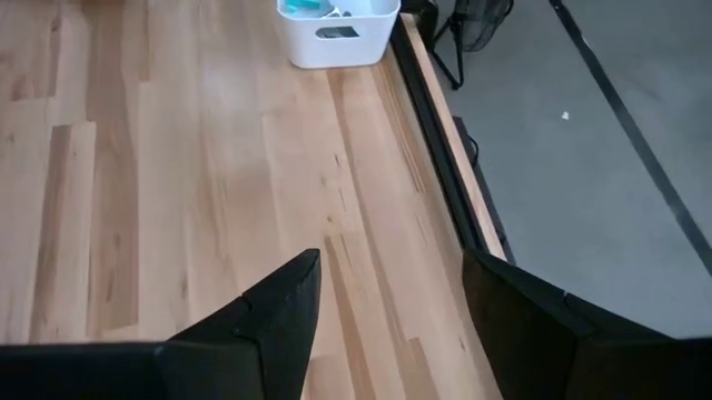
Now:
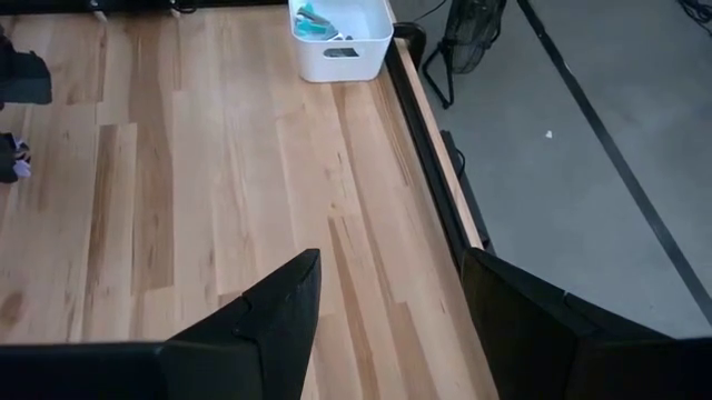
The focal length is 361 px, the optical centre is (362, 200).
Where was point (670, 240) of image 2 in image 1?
[694, 228]
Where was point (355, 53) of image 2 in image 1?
[354, 33]
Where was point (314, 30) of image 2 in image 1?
[306, 6]
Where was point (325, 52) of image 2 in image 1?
[318, 32]
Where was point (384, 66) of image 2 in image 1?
[389, 47]
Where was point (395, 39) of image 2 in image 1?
[402, 15]
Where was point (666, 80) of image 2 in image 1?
[694, 54]
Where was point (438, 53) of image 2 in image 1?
[447, 30]
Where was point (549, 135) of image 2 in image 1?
[565, 116]
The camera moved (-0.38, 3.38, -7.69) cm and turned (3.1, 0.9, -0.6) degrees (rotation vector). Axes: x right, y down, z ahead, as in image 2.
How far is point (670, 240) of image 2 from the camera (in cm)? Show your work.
In image 1: (694, 228)
Lens distortion: small
Corrected for the turn = (694, 228) rotated by (-3.1, -0.9, 0.6) degrees = (685, 251)
Disparity in x = 685 − 670 = 15 px
Pixels from centre = 685 − 362 = 323 px
Depth = (focal length × move right − pixels from centre × move ahead) ÷ disparity = (361 × (-0.38) − 323 × (-7.69)) ÷ 15 = (-137.18 − (-2483.87)) ÷ 15 = 2346.69 ÷ 15 = 156.4 cm
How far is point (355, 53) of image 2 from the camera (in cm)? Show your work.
In image 1: (354, 33)
Lens distortion: small
Corrected for the turn = (354, 33) rotated by (-3.1, -0.9, 0.6) degrees = (350, 56)
Disparity in x = 350 − 355 = -5 px, too small to triangulate
Depth ≈ 50.6 cm
